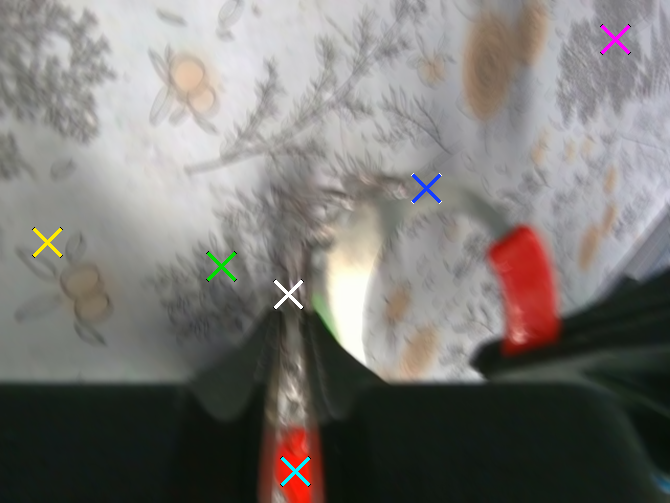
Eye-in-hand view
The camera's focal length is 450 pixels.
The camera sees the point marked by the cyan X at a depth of 0.177 m.
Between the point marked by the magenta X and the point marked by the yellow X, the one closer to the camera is the point marked by the yellow X.
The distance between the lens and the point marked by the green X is 0.138 m.
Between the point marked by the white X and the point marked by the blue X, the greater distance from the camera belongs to the point marked by the blue X.
